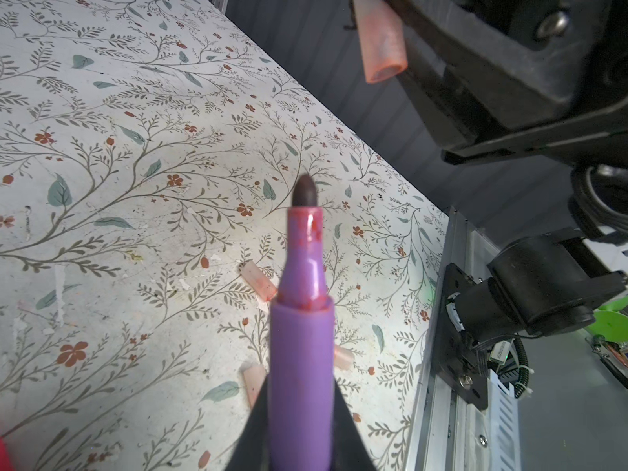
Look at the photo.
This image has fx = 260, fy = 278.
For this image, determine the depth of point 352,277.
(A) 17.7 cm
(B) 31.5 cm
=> B
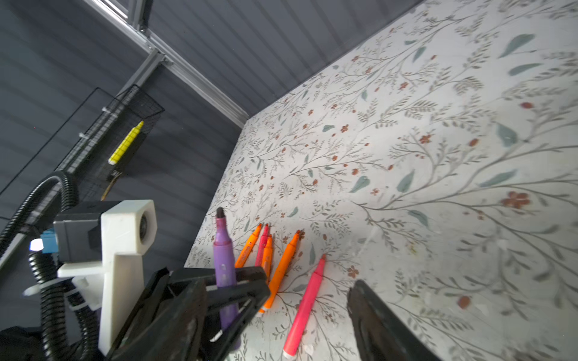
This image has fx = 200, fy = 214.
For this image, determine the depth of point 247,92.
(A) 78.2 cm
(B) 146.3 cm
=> A
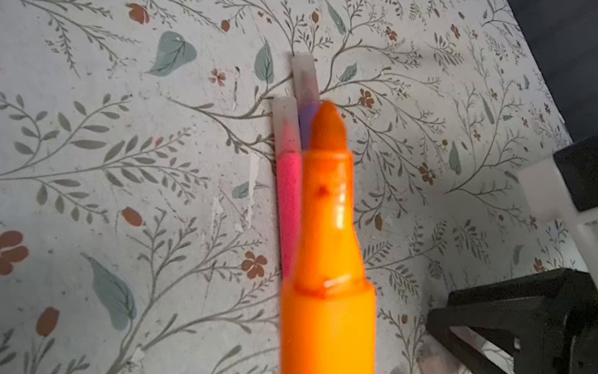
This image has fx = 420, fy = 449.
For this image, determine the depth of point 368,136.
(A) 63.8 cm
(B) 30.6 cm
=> B
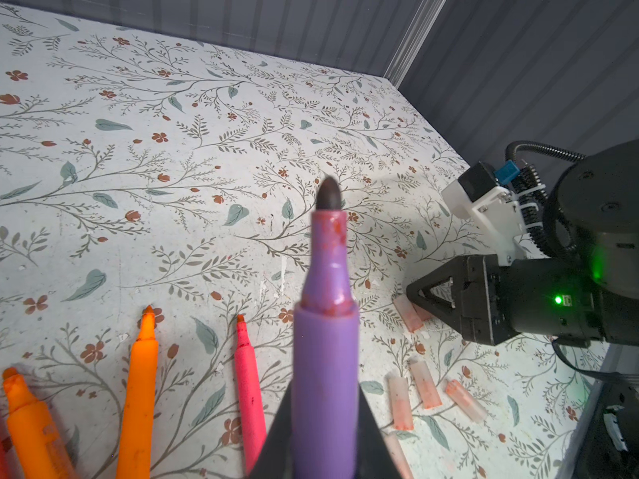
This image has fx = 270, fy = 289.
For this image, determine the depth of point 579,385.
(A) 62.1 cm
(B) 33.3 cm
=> B
